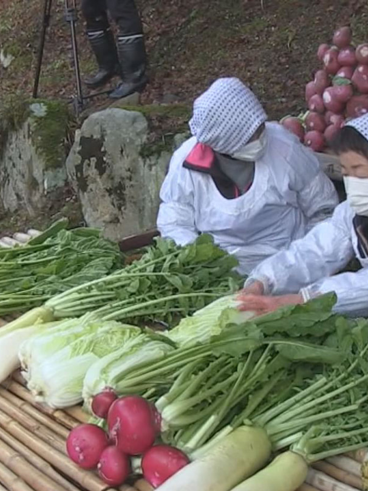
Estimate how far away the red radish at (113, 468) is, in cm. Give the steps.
Edges: (113, 445), (113, 486)
True span ≈ 12.2 cm
Span in the image = 486 − 445 = 41 px
Focal length ≈ 790 px
Depth = focal length × true span ÷ span in the image = 790 × 12.2 ÷ 41 = 235.1 cm
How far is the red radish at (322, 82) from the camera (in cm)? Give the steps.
Edges: (321, 69), (321, 93)
True span ≈ 15.0 cm
Span in the image = 93 − 69 = 24 px
Depth = focal length × true span ÷ span in the image = 790 × 15.0 ÷ 24 = 493.8 cm
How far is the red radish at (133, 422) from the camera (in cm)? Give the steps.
Edges: (133, 395), (133, 456)
True span ≈ 17.8 cm
Span in the image = 456 − 395 = 61 px
Depth = focal length × true span ÷ span in the image = 790 × 17.8 ÷ 61 = 230.5 cm
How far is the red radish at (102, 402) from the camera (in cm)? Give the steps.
Edges: (109, 388), (94, 416)
True span ≈ 9.8 cm
Span in the image = √((109 − 94)² + (416 − 388)²) = 32 px
Depth = focal length × true span ÷ span in the image = 790 × 9.8 ÷ 32 = 241.9 cm
